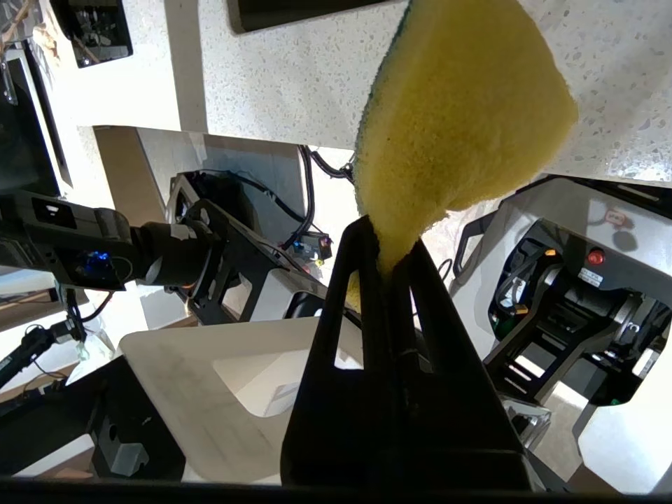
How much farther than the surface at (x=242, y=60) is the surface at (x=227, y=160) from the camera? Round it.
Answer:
187 cm
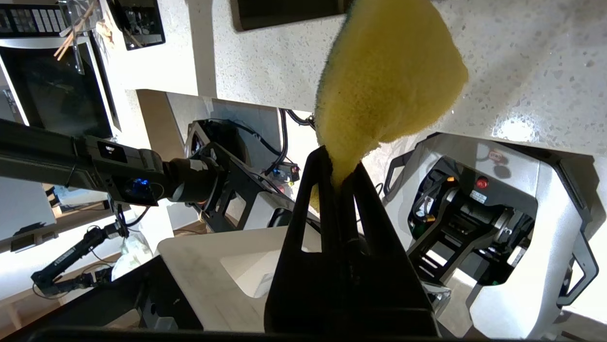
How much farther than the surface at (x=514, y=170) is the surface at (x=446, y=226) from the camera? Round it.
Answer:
16 cm
